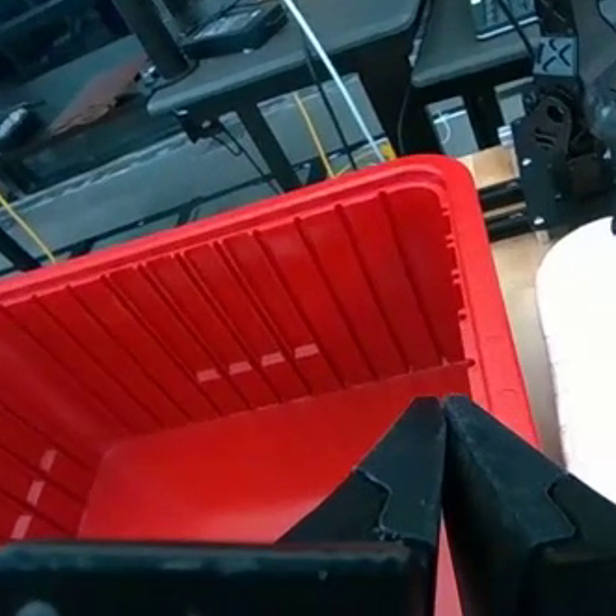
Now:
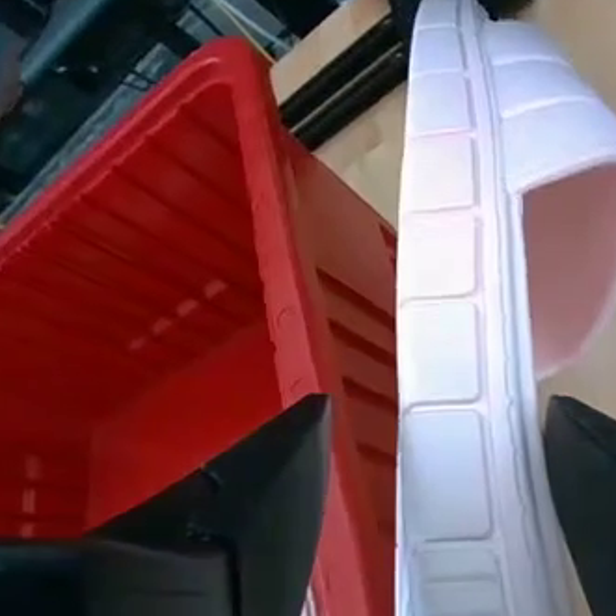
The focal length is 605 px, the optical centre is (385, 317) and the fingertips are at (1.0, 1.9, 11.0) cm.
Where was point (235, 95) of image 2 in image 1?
[449, 205]
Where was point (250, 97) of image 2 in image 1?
[470, 212]
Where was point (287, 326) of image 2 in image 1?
[508, 403]
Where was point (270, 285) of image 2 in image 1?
[491, 368]
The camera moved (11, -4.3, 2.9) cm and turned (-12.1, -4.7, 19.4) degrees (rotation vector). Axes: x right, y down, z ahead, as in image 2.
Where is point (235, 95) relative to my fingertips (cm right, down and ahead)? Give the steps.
In image 1: (449, 205)
Lens distortion: small
Corrected for the turn = (449, 205) rotated by (12.1, 4.7, -19.4) degrees = (438, 41)
Parallax in x = 438 − 235 = 203 px
Pixels from centre = 438 − 385 = 53 px
Depth = (focal length × move right − pixels from centre × move ahead) / parallax = (605 × 11 − 53 × 2.9) / 203 = (6655 − 153.7) / 203 = 6501.3 / 203 = 32.0 cm
Right of the camera = (x − centre x) × depth / focal length = (235 − 385) × 32.0 / 605 = -7.9 cm
Down from the camera = (y − centre y) × depth / focal length = (95 − 317) × 32.0 / 605 = -11.7 cm
From the fingertips = (right, down, depth) − fingertips = (-7.9, -11.7, 32.0) − (1.0, 1.9, 11.0) = (-8.9, -13.6, 21.0) cm
Is that point where the fingertips would close? no
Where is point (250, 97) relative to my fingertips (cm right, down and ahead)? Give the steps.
In image 1: (470, 212)
Lens distortion: small
Corrected for the turn = (470, 212) rotated by (12.1, 4.7, -19.4) degrees = (462, 40)
Parallax in x = 462 − 250 = 212 px
Pixels from centre = 462 − 385 = 77 px
Depth = (focal length × move right − pixels from centre × move ahead) / parallax = (605 × 11 − 77 × 2.9) / 212 = (6655 − 223.3) / 212 = 6431.7 / 212 = 30.3 cm
Right of the camera = (x − centre x) × depth / focal length = (250 − 385) × 30.3 / 605 = -6.8 cm
Down from the camera = (y − centre y) × depth / focal length = (97 − 317) × 30.3 / 605 = -11.0 cm
From the fingertips = (right, down, depth) − fingertips = (-6.8, -11.0, 30.3) − (1.0, 1.9, 11.0) = (-7.8, -12.9, 19.3) cm
Is that point where the fingertips would close? no
